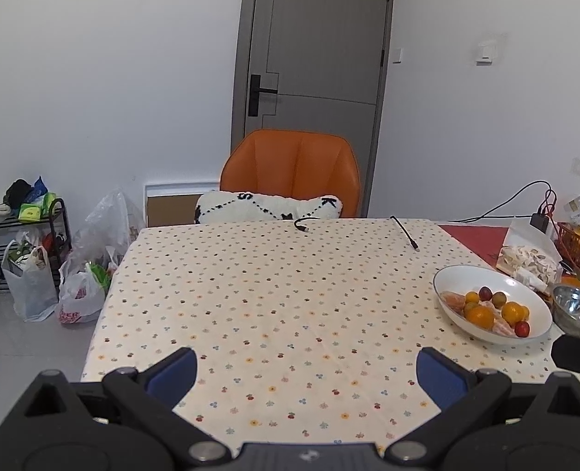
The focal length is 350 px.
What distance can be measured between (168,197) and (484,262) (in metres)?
1.585

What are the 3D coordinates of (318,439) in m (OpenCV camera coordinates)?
(0.024, 0.185, 0.273)

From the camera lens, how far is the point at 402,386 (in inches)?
13.28

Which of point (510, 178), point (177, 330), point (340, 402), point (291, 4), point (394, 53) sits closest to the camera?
point (340, 402)

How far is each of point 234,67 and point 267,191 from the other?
0.940 metres

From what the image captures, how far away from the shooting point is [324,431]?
11.14 inches

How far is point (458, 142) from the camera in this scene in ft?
4.446

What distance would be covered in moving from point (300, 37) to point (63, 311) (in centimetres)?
188.7

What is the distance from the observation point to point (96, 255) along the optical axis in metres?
1.622

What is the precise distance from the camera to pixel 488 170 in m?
1.188

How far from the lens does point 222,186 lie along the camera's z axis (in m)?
1.157

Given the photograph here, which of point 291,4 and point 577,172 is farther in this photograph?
point 291,4

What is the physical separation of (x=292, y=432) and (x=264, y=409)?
0.038 m

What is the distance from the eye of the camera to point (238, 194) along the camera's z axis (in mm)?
1121

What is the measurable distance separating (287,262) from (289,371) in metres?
0.260

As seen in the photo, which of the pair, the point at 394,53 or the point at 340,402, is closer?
the point at 340,402

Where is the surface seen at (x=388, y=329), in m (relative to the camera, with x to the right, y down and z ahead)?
(0.131, 0.125, 0.433)

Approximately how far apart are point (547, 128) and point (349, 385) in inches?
43.83

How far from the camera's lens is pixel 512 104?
1.024 metres

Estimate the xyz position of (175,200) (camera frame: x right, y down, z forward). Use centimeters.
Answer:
(-62.3, -19.7, 179.5)

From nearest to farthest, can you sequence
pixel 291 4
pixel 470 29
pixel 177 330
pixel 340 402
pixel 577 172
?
pixel 340 402, pixel 177 330, pixel 577 172, pixel 470 29, pixel 291 4

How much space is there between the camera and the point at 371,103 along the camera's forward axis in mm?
1958
